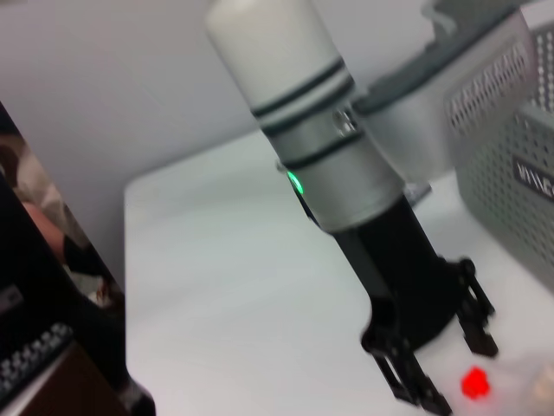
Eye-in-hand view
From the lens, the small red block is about 14 in away.
